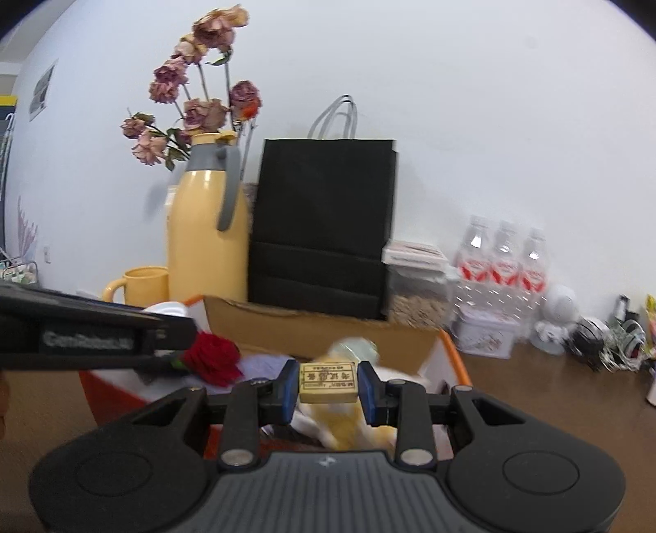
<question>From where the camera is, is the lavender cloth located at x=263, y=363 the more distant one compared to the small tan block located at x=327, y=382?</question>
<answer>yes</answer>
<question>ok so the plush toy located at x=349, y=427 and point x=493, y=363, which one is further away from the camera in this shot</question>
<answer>point x=493, y=363</answer>
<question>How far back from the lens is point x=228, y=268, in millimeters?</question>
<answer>457 mm</answer>
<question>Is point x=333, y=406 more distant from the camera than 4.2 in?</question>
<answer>yes</answer>
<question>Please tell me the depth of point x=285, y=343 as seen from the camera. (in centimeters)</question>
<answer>40.0 cm</answer>
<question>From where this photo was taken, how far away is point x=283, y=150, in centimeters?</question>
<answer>51.5 cm</answer>
